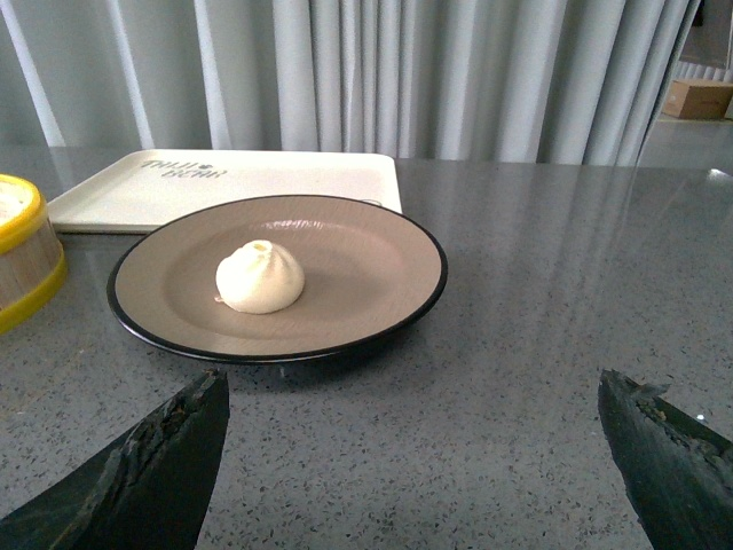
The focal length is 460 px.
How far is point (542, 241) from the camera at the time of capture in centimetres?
46.4

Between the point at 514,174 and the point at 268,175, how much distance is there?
13.87 inches

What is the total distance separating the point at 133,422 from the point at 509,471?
7.96 inches

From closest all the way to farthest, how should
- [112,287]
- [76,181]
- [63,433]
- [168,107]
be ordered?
[63,433], [112,287], [76,181], [168,107]

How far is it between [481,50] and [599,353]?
503 mm

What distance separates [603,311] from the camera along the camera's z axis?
0.355m

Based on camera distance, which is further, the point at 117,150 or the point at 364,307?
the point at 117,150

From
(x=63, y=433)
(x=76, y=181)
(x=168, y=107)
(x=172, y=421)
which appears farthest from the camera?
(x=168, y=107)

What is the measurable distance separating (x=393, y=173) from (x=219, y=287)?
364mm

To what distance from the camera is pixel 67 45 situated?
683 millimetres

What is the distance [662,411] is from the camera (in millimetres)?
83

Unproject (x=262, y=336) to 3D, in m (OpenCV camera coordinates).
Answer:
(-0.063, 0.034, 0.276)

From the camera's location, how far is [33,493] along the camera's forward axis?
0.213m

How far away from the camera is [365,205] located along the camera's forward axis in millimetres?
397

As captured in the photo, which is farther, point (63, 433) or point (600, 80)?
point (600, 80)

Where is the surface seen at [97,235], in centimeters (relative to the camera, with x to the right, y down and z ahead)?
(-27.3, -4.6, 45.9)

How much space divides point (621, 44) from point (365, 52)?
35.1 centimetres

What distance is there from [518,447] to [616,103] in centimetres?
61.5

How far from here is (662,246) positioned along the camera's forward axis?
1.500 feet

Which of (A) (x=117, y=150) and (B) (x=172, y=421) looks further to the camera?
(A) (x=117, y=150)

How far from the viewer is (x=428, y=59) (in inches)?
26.12

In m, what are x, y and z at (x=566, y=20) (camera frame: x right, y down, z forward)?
(0.275, -0.360, 0.624)

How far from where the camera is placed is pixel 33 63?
2.181 feet
